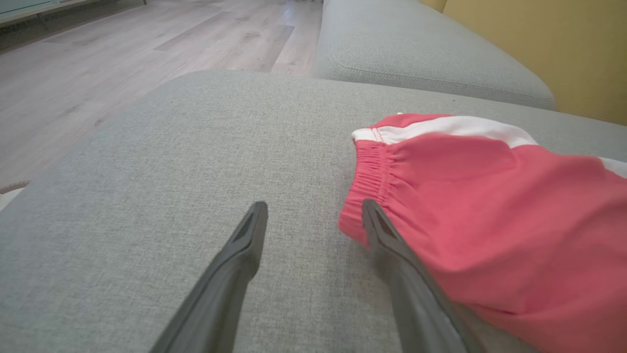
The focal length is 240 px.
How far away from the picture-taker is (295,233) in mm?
150

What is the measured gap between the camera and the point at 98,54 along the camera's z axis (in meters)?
1.273

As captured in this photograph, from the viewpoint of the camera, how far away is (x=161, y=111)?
0.251 m

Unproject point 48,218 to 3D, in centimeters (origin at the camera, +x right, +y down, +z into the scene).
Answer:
(-18.0, 2.2, 15.4)

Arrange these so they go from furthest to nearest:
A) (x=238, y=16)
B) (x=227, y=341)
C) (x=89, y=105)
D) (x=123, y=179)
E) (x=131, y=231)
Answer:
1. (x=238, y=16)
2. (x=89, y=105)
3. (x=123, y=179)
4. (x=131, y=231)
5. (x=227, y=341)

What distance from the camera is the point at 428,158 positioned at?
143mm

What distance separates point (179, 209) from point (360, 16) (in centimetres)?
83.9

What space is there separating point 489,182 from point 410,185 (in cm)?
4.9

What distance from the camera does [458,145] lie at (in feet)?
0.466

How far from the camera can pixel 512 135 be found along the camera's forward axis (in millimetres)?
156

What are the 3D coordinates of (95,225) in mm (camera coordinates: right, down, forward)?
(-140, 24, 149)

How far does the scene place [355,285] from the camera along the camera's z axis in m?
0.131

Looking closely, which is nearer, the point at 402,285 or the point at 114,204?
the point at 402,285

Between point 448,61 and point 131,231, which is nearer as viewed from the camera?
point 131,231

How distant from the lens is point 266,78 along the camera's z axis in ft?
1.105

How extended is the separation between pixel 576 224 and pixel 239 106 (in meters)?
0.275

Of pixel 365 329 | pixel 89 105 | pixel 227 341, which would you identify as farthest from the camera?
pixel 89 105

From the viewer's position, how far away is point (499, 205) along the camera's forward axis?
0.120 meters

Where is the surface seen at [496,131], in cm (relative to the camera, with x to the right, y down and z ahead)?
(12.0, -3.6, 15.3)

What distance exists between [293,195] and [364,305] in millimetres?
83

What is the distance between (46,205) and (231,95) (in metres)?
0.195

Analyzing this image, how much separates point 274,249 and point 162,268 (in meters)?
0.063

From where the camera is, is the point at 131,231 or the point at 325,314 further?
the point at 131,231
